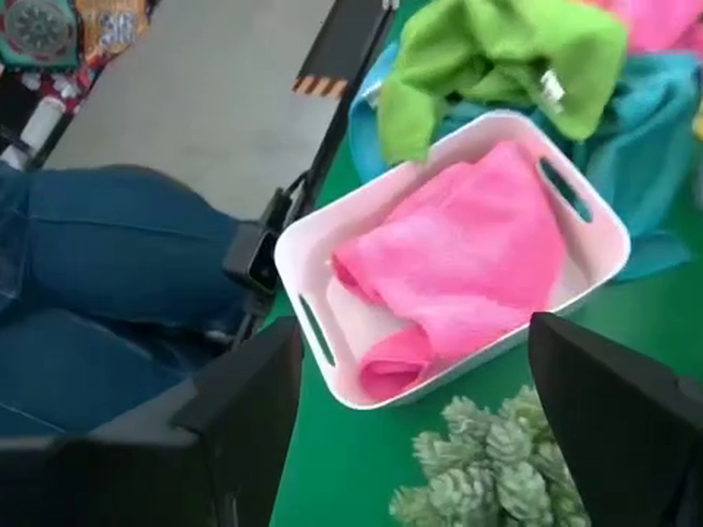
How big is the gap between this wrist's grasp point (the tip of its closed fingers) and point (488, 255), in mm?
207

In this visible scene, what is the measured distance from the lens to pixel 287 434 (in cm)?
9.5

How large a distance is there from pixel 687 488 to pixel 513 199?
0.260 m

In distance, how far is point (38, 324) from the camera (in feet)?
1.873

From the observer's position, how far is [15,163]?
6.436 ft

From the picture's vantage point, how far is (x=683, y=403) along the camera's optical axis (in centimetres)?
6.3

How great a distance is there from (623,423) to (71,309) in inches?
25.49

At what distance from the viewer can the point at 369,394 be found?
30.3cm

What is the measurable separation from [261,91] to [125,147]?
580 millimetres

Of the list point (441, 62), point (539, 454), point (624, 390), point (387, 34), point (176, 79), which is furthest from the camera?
point (176, 79)

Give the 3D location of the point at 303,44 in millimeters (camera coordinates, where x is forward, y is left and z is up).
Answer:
(1768, 175, 813)

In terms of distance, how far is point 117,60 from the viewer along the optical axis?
2.084 metres

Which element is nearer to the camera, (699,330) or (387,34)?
(699,330)

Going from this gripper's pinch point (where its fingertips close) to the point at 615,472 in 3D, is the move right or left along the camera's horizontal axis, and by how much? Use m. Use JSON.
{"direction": "right", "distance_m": 0.028}

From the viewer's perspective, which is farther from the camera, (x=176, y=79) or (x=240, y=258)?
(x=176, y=79)

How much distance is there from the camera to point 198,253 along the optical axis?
0.564 m

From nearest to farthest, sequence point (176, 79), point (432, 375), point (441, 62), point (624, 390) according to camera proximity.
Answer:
point (624, 390), point (432, 375), point (441, 62), point (176, 79)

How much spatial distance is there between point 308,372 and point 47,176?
19.72 inches

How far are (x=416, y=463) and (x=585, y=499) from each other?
260 mm

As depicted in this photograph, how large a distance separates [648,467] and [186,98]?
6.637ft

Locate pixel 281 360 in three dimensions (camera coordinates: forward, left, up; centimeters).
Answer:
(8.8, 1.3, -1.8)

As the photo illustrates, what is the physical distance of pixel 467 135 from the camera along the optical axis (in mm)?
321

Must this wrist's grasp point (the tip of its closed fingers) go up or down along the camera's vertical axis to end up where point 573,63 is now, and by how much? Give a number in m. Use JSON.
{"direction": "up", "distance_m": 0.139}

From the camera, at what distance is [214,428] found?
0.205 feet

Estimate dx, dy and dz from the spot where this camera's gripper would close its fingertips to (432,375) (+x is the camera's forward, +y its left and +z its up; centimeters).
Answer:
(17.9, -3.5, -5.0)

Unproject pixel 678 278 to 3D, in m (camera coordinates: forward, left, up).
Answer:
(0.321, -0.228, -0.011)

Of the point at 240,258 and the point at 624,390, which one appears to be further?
the point at 240,258
